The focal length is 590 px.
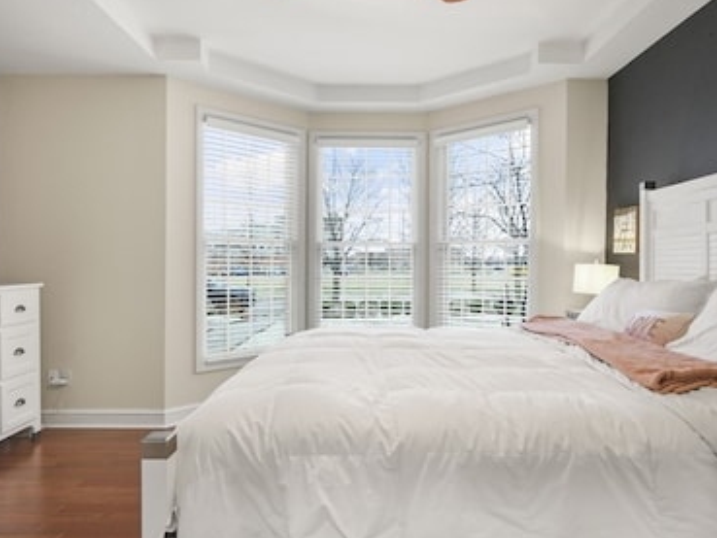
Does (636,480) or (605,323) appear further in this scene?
(605,323)

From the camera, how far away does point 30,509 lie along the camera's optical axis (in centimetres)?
294

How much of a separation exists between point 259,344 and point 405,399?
3.55 m

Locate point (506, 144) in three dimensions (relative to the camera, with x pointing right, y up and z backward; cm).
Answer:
(122, 102, -484)

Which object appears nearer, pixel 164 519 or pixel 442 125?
pixel 164 519

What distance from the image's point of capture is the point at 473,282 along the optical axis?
5.07 meters

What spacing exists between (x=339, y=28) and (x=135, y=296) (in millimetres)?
2405

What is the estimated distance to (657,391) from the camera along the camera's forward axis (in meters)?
1.67

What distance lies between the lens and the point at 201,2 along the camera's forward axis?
3577 mm

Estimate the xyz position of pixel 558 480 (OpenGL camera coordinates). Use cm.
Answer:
(50, -53, -146)

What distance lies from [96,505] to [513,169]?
3.72 meters

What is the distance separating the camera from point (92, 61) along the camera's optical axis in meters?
4.14

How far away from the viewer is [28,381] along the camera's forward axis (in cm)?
407

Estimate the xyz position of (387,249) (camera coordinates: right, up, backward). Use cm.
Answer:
(27, 17, -534)

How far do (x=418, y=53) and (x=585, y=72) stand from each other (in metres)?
1.21

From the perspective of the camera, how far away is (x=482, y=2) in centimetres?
349

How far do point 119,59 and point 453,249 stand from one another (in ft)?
9.70

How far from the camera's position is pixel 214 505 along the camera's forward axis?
1.51m

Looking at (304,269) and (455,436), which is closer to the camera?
(455,436)

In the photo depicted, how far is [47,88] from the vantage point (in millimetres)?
4440

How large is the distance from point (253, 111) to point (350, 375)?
3.54 m

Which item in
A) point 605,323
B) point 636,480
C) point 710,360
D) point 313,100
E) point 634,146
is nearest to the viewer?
point 636,480

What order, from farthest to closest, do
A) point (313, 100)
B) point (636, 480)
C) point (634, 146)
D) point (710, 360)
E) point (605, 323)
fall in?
point (313, 100)
point (634, 146)
point (605, 323)
point (710, 360)
point (636, 480)
